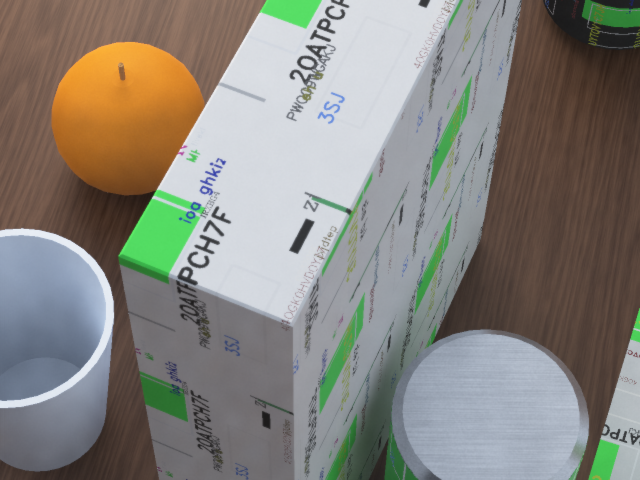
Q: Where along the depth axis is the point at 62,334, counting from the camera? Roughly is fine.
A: Approximately 773 millimetres.
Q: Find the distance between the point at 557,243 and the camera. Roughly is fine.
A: Close to 826 millimetres.
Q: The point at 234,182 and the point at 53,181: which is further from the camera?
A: Farther: the point at 53,181
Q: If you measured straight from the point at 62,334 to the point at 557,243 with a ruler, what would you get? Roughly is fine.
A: Straight line: 232 millimetres.
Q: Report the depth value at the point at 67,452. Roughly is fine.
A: I'd say 753 millimetres.
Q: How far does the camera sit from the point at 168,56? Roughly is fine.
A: Roughly 810 millimetres from the viewpoint.
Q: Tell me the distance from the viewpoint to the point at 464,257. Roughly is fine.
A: Roughly 794 millimetres.
